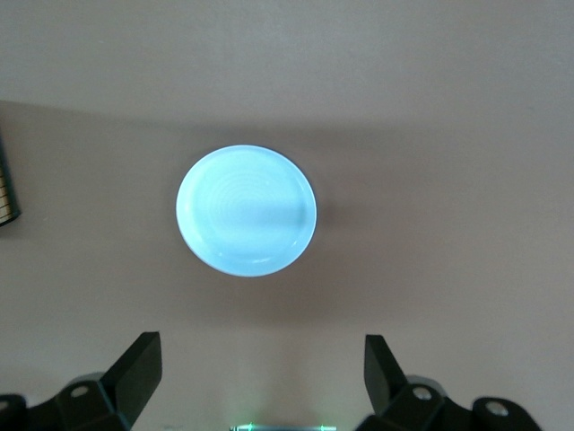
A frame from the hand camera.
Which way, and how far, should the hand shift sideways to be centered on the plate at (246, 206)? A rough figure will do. My estimate is 4 centimetres left.
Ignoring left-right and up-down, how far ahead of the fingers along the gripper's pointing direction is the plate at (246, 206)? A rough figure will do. That'd be 32 centimetres.
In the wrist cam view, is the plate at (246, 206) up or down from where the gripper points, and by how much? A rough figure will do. Should be 4 centimetres up.
